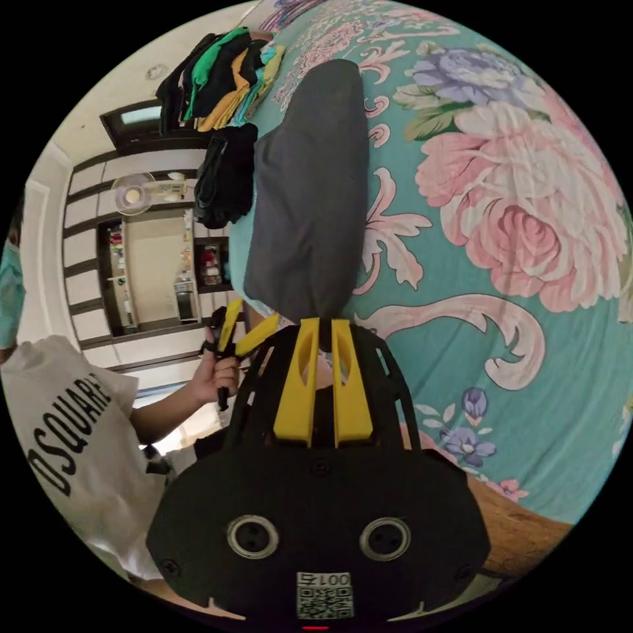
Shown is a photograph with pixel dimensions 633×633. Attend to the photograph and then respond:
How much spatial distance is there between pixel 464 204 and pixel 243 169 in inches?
24.14

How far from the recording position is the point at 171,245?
2.565 metres

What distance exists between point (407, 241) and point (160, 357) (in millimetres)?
4070

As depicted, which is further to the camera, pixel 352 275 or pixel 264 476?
pixel 352 275

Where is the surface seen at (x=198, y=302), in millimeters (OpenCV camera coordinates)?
(-2169, -358, 2922)

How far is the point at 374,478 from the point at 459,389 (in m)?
0.114

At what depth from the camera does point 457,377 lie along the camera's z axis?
113 millimetres

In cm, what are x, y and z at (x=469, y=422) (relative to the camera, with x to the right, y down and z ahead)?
(11.6, 7.6, 10.1)

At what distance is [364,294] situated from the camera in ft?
0.619

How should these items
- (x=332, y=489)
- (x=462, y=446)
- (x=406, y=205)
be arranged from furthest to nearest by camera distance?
1. (x=406, y=205)
2. (x=462, y=446)
3. (x=332, y=489)

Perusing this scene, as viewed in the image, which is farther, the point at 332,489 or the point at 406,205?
the point at 406,205

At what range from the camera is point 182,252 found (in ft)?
8.946

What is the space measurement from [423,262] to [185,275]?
3781mm

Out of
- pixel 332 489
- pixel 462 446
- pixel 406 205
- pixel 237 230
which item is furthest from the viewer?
pixel 237 230

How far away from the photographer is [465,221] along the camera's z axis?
0.323 feet

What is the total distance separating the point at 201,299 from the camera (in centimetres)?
301.9

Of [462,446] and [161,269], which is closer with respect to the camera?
[462,446]

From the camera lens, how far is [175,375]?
115.30 inches

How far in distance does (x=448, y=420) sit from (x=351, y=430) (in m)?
0.117

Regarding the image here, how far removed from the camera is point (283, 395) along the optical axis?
0.236 feet

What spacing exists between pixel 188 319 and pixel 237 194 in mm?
3395

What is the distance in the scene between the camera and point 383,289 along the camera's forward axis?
170mm

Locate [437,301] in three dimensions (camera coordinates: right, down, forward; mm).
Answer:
(92, -16, 126)
